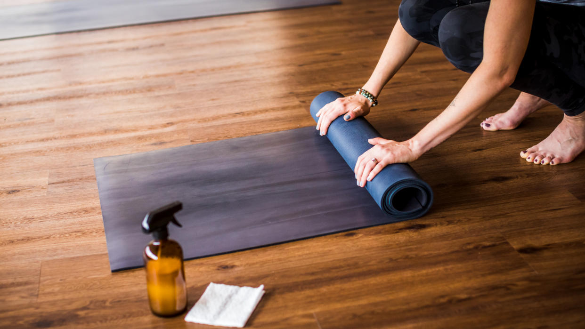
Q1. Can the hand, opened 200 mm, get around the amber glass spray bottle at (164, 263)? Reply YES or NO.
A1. YES

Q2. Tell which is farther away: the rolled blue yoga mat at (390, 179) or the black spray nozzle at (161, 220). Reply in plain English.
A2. Of the rolled blue yoga mat at (390, 179) and the black spray nozzle at (161, 220), the one sitting further away is the rolled blue yoga mat.

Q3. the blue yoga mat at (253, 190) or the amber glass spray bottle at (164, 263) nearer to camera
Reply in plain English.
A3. For the blue yoga mat at (253, 190) versus the amber glass spray bottle at (164, 263), closer to the camera is the amber glass spray bottle.

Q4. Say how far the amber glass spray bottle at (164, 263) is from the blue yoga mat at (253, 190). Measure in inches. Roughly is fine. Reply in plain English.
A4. In the real scene, the amber glass spray bottle at (164, 263) and the blue yoga mat at (253, 190) are separated by 19 in, point to point.

